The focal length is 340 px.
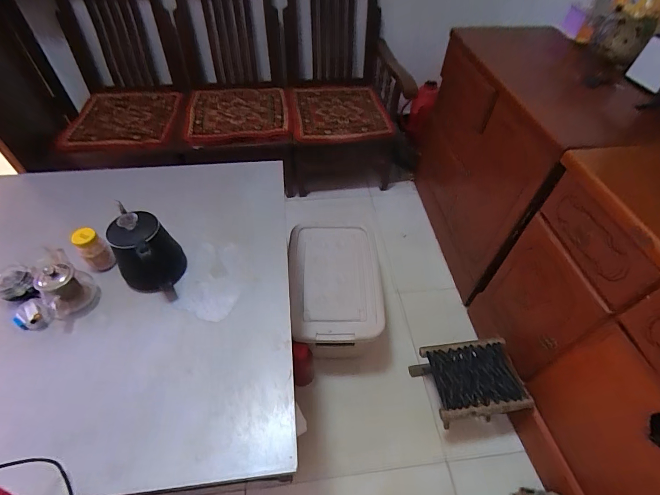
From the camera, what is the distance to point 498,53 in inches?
45.92

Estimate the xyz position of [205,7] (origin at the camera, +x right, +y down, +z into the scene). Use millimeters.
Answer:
(-587, -1129, 1594)

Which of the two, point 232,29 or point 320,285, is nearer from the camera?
point 320,285

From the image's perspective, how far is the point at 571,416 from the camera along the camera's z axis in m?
1.047

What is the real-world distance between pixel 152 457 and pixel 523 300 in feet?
3.337

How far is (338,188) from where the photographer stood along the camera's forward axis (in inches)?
66.82

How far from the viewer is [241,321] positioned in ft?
2.410

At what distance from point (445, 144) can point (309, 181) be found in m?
0.662

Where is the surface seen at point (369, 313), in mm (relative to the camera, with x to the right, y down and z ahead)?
(120, 200, 1030)

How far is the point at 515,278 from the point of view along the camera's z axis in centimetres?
105.3

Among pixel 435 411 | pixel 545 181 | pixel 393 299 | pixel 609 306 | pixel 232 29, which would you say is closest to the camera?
pixel 609 306

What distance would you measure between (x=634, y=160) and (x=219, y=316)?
0.963m

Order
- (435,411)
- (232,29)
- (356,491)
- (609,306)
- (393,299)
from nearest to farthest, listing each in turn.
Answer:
1. (609,306)
2. (356,491)
3. (435,411)
4. (393,299)
5. (232,29)

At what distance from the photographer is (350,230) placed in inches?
48.63

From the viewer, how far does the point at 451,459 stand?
1008mm

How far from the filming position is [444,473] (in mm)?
984

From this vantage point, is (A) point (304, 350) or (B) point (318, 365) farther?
(B) point (318, 365)

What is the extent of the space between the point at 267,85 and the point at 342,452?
155.3cm

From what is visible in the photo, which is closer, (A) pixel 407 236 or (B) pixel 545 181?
(B) pixel 545 181

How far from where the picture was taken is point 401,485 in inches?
38.13

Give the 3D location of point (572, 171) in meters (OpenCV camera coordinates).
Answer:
(0.555, -0.175, 0.776)

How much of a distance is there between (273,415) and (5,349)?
1.865 feet

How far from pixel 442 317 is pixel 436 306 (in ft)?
0.195
